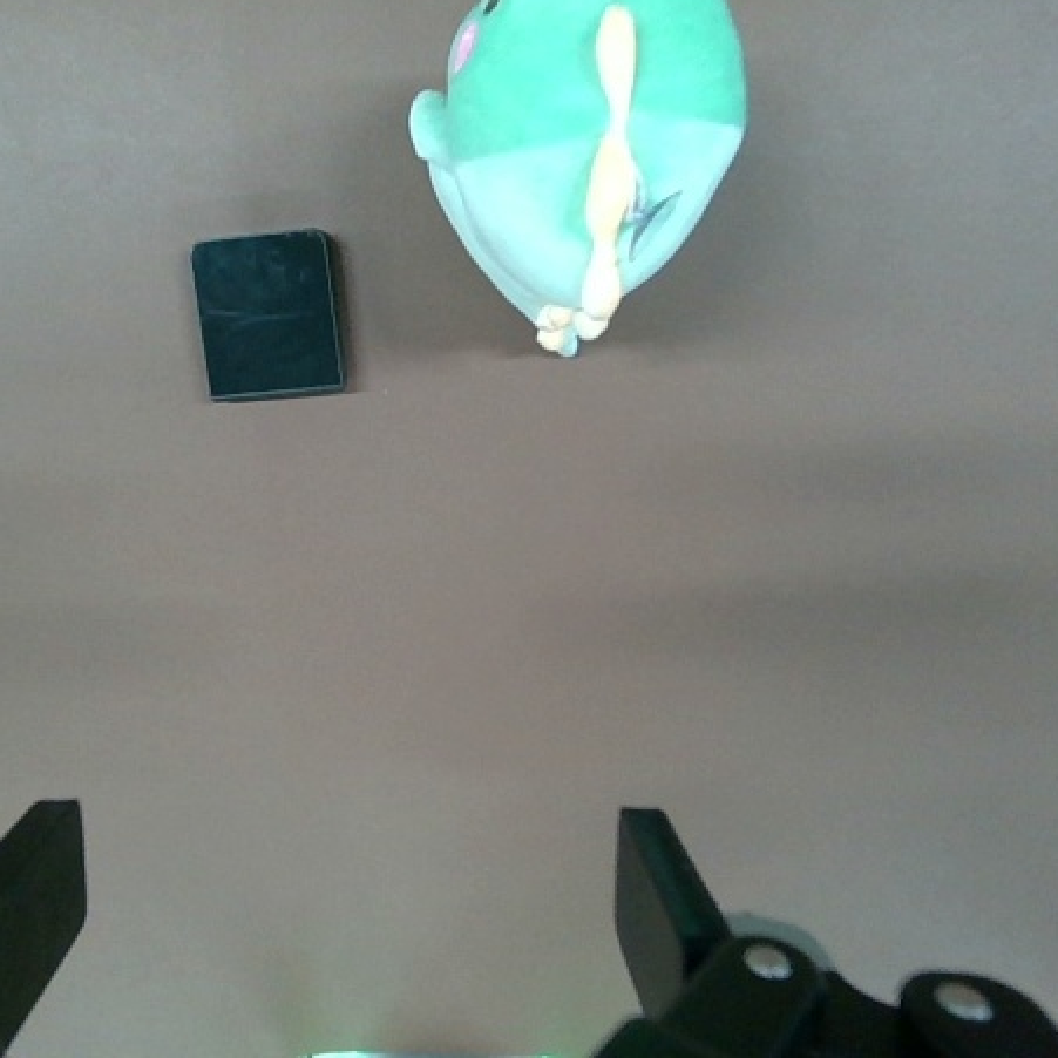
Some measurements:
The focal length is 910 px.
From this photo, how wide is the phone in centimetres? Tell me briefly.
7.2 centimeters

Where along the depth axis is the phone, counting from the camera in centimetres? Tell me briefly.
47.1 centimeters from the camera.

